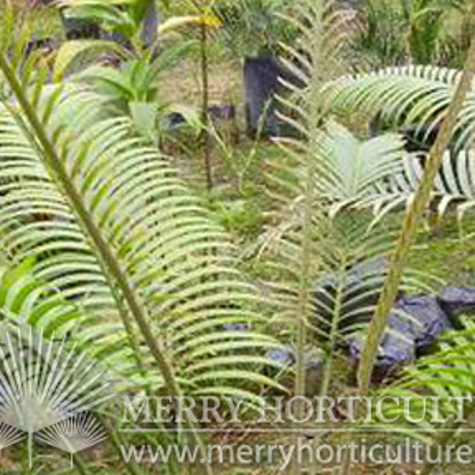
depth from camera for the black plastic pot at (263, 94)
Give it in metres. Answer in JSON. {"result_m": 4.73}
